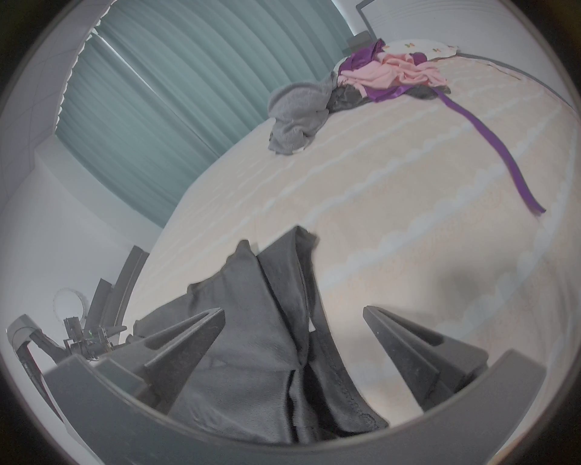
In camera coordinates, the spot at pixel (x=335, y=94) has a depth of 31.7 cm.
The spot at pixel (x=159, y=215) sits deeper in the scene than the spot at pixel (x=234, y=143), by 60.5 cm.
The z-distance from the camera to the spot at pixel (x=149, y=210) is 192.0 cm.
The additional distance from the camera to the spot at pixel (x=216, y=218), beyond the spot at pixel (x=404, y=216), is 24.2 cm.
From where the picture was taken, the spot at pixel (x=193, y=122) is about 118.0 cm away.
